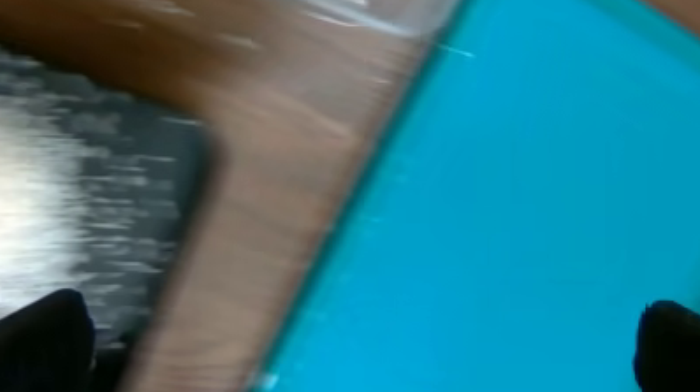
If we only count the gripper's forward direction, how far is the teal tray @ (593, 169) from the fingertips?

26.8 centimetres

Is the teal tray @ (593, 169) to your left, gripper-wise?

no

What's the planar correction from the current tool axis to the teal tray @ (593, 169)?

right by 15.8 centimetres, then down by 13.3 centimetres

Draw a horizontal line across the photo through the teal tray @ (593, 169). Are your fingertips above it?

no

